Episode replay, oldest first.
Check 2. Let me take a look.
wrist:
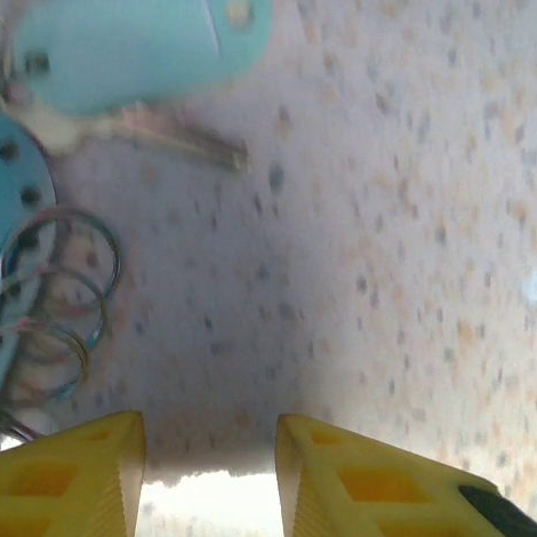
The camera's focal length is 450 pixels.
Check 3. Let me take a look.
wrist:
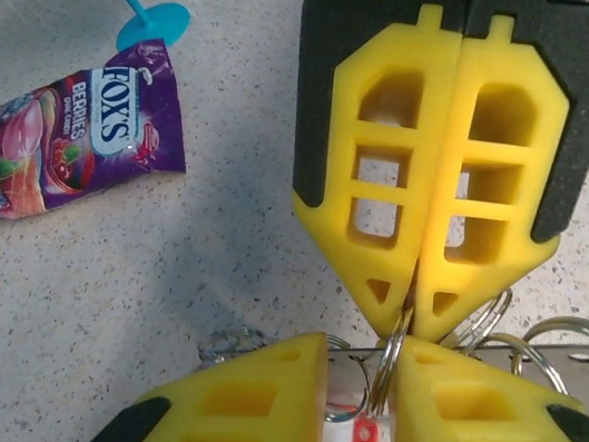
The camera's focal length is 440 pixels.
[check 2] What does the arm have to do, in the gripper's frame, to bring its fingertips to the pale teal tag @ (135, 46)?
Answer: It needs 1.5 cm to the left, 7.3 cm up and 3.0 cm forward.
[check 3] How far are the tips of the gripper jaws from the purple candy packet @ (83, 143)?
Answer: Close to 29.2 cm.
